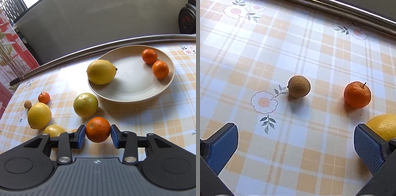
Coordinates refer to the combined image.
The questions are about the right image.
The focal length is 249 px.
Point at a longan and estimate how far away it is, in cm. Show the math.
Position in the image: (298, 87)
Edges: (287, 87), (310, 87)
Size in pixels = 310 − 287 = 23 px
True size ≈ 2.8 cm
Depth = focal length × true size ÷ size in pixels = 249 × 2.8 ÷ 23 = 30.3 cm
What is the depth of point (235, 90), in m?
0.286
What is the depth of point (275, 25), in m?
0.386
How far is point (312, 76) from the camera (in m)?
0.332
